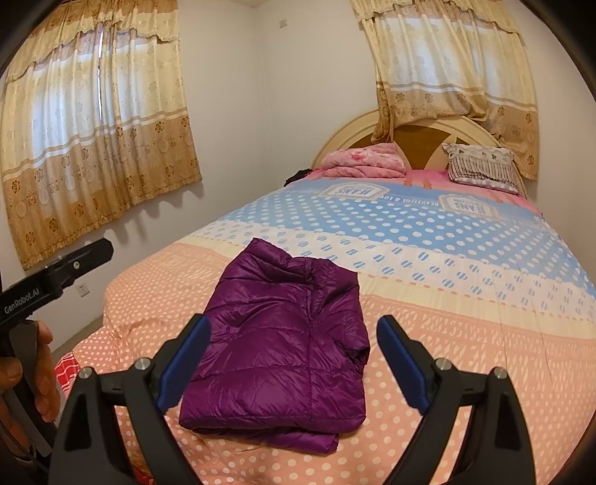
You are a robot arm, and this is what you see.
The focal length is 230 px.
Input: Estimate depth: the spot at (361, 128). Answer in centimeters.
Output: 159.6
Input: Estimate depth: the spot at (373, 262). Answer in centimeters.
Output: 52.2
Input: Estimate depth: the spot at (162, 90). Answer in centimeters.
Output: 110.3
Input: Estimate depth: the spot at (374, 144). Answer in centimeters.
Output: 159.1
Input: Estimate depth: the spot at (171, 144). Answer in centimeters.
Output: 132.9
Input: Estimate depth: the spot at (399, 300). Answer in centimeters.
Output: 39.7
